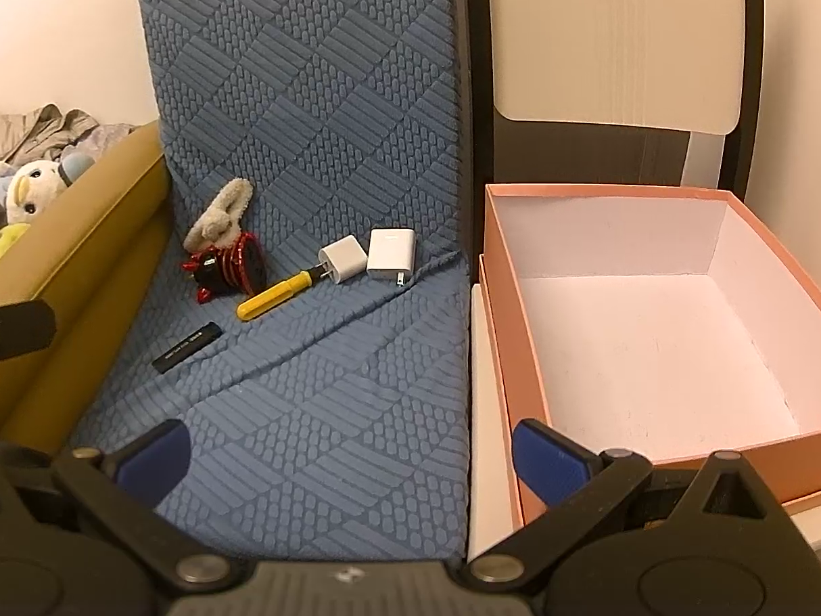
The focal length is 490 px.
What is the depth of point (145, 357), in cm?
51.5
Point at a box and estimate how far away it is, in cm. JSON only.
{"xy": [653, 323], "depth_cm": 46.6}
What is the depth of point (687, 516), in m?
0.058
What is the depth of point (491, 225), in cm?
46.6
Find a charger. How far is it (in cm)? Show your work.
Location: (390, 258)
Edge pixels: (388, 278), (395, 228)
Size in pixels = sqrt((395 - 388)**2 + (278 - 228)**2) = 50 px
Real size ~ 6.0 cm
Distance = focal length * real size / size in pixels = 490 * 6.0 / 50 = 58.8 cm
